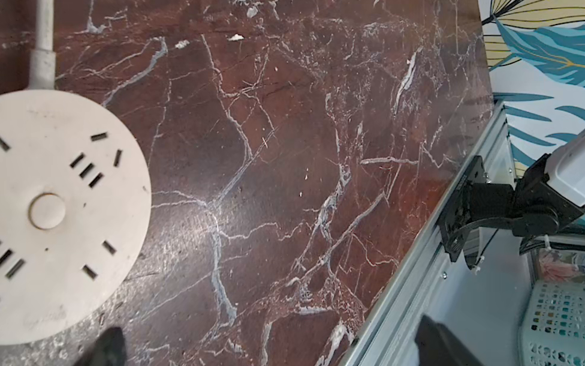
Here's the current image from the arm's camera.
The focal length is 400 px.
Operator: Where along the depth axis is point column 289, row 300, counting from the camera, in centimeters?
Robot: About 35.1cm.
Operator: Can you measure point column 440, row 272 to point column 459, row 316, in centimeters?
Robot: About 9.7cm.
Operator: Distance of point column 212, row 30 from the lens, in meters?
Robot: About 0.271m.
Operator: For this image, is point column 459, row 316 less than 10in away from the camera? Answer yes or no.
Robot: No.
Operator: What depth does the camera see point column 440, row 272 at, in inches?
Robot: About 23.1in.
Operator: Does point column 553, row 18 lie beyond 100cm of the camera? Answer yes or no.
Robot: No.
